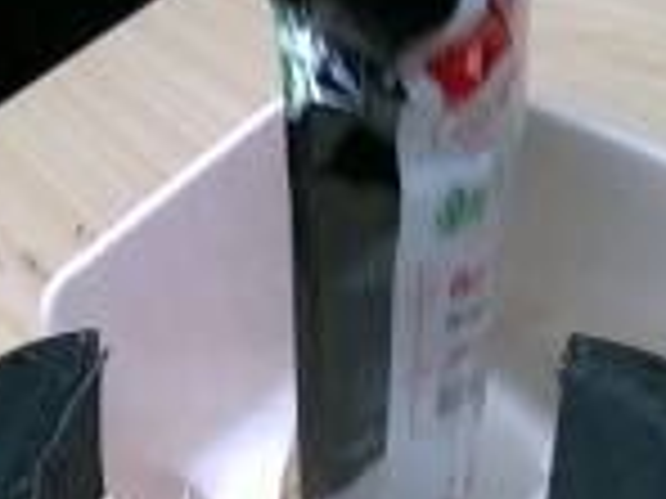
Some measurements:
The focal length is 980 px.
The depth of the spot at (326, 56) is 12.3 centimeters.
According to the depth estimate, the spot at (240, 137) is 26.7 centimeters from the camera.
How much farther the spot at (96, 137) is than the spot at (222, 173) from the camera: 17.7 centimeters.
